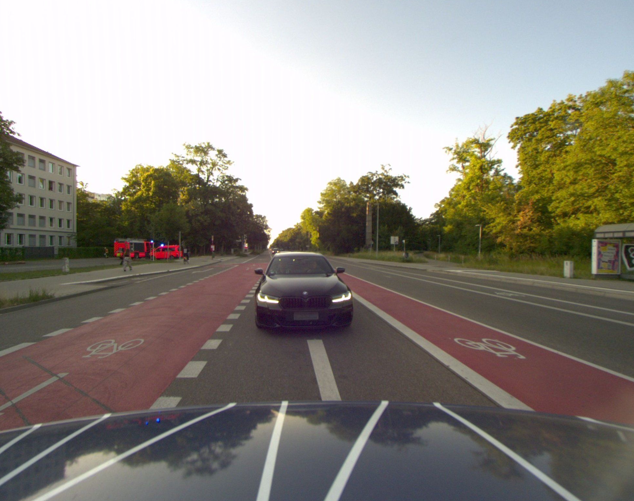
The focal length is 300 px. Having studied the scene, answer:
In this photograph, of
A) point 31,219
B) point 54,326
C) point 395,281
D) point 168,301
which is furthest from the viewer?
point 31,219

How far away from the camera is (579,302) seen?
1093cm

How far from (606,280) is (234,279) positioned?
20.3m

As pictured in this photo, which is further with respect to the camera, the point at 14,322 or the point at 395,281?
the point at 395,281

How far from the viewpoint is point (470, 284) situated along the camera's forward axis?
15485 millimetres

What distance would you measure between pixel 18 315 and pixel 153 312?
3.84 m

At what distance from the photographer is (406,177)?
76.2m

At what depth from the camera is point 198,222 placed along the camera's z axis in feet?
162

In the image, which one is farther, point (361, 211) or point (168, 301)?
point (361, 211)

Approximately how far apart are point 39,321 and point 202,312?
397cm

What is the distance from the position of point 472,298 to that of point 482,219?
3080 centimetres

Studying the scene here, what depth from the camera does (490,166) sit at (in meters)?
49.1

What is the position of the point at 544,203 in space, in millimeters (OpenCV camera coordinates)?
(22850, -4762, 33111)

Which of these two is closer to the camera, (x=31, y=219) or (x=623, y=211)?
(x=623, y=211)

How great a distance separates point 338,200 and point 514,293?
2478 inches

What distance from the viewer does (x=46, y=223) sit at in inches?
1809

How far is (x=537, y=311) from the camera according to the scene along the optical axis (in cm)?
900

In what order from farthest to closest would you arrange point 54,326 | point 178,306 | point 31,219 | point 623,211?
point 31,219 → point 623,211 → point 178,306 → point 54,326

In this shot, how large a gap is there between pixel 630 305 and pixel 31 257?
53.5 m

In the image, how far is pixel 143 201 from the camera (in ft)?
176

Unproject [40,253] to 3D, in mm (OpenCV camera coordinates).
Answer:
(-37808, 336, 36211)

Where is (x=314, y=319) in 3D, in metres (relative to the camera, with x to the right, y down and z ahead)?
(-0.09, 1.17, 5.06)

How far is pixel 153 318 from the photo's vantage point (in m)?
7.01
